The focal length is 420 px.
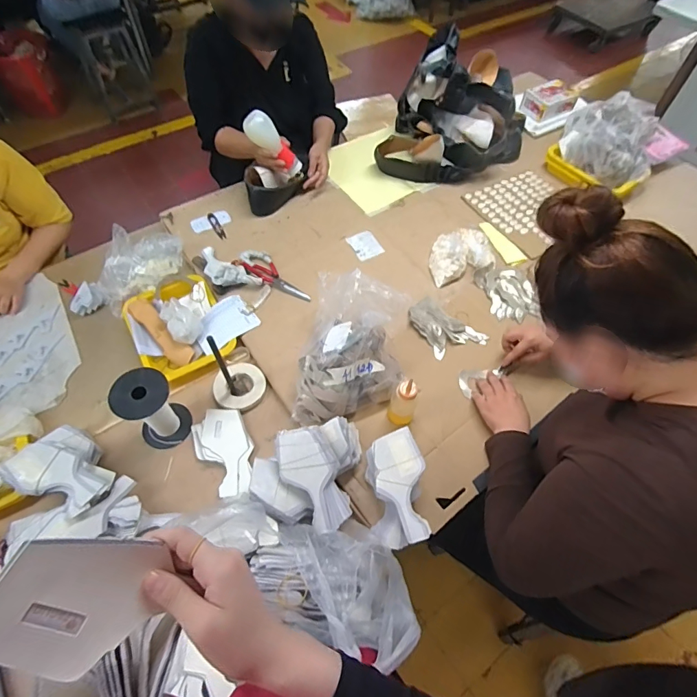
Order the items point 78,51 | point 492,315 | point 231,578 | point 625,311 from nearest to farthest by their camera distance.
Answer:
1. point 231,578
2. point 625,311
3. point 492,315
4. point 78,51

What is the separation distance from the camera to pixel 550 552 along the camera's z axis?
59.5 cm

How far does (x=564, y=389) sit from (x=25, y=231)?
1.302m

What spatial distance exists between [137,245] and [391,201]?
663 millimetres

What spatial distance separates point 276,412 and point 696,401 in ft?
2.241

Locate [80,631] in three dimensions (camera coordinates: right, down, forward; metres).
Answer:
(-0.179, 0.189, 0.280)

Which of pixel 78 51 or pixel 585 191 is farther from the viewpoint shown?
pixel 78 51

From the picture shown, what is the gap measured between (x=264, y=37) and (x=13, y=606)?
1245 millimetres

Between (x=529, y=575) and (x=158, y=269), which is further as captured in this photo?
(x=158, y=269)

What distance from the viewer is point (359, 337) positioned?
786 mm

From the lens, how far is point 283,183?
1104 mm

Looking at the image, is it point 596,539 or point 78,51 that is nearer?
point 596,539

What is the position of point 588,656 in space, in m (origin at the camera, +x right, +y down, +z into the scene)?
(0.684, 0.881, 1.198)

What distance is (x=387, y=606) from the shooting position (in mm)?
574

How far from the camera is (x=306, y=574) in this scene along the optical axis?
0.625m

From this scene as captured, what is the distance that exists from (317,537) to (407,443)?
0.694 feet

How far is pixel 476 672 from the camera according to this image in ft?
3.972

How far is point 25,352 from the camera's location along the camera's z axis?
0.930 meters

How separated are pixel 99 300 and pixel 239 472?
544 mm

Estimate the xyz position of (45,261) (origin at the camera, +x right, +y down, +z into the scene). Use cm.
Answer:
(-79.1, -22.7, 109.3)

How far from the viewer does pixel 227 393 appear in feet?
2.861

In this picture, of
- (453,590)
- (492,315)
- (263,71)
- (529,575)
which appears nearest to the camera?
(529,575)

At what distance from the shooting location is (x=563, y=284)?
0.531 m
